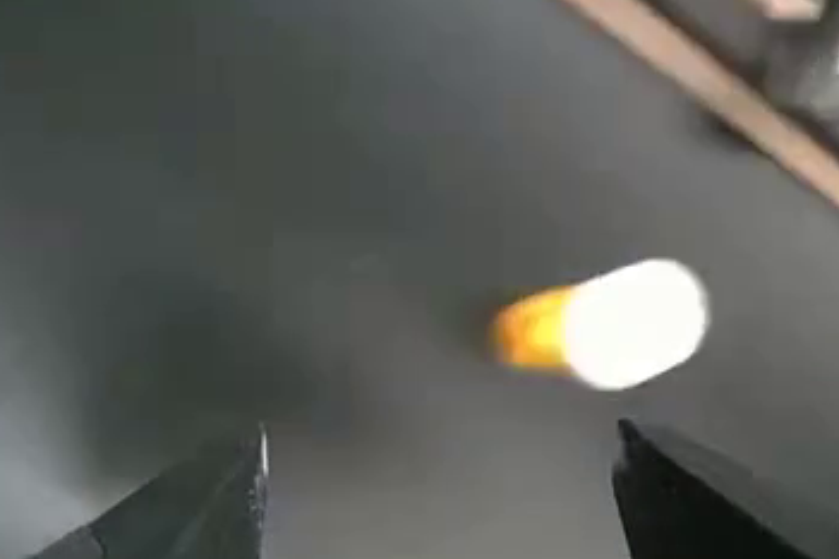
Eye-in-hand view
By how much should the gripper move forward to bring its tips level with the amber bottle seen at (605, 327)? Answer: Roughly 3.2 in ahead of the tips.
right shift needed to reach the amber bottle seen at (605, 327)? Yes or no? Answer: yes
